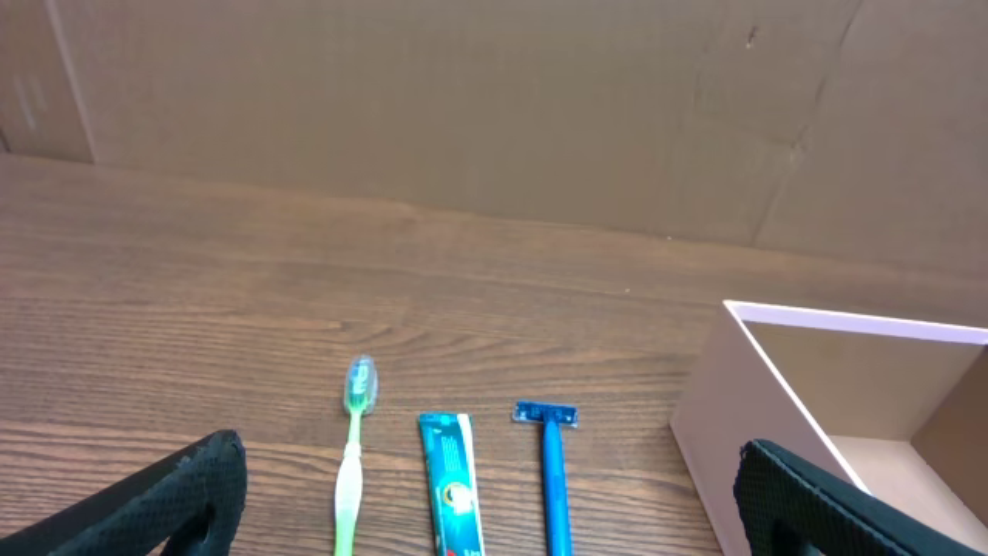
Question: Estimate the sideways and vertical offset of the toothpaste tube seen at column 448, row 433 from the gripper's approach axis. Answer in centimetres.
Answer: left 2.8 centimetres / down 14.3 centimetres

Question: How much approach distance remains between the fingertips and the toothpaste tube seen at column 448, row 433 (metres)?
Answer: 0.159 metres

